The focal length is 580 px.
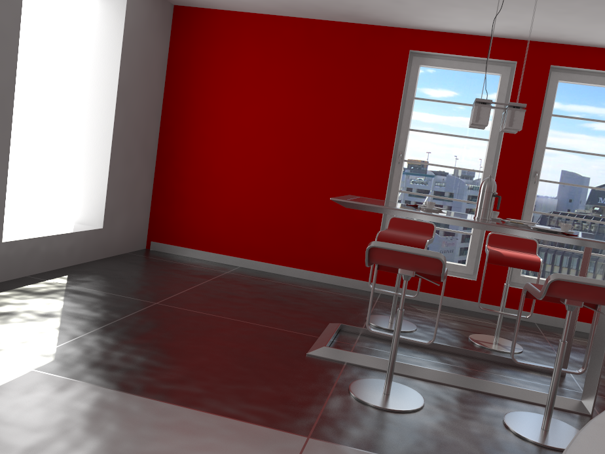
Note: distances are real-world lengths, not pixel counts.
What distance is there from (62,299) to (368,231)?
2.96 metres

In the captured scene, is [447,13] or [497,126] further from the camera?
[497,126]

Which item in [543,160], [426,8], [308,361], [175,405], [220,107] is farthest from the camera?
[220,107]

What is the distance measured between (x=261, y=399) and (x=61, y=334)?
1320mm

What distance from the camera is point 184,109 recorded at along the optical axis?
6.17m

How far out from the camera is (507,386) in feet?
11.4

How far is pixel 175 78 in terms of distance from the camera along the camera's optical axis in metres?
6.17

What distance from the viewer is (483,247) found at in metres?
5.60

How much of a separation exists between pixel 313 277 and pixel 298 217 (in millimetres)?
640

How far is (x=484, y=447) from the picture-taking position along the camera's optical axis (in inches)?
106

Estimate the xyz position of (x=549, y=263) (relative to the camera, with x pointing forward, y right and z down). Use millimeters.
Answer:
(5590, 2390, 356)

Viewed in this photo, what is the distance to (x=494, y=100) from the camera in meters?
5.59

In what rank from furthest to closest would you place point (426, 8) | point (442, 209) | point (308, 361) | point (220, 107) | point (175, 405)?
point (220, 107), point (426, 8), point (442, 209), point (308, 361), point (175, 405)

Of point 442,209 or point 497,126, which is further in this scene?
point 497,126

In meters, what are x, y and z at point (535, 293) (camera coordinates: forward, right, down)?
(2.87, 1.16, 0.33)

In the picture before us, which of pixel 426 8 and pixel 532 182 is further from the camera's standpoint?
pixel 532 182

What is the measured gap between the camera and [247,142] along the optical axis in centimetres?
605

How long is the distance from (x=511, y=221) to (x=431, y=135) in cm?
219

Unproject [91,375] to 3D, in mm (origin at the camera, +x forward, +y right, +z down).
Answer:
(2889, -1044, 734)

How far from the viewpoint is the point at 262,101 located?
5.98 m

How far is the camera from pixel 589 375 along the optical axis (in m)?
3.35

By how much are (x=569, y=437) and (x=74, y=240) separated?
4098 mm

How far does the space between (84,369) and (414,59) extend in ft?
14.0
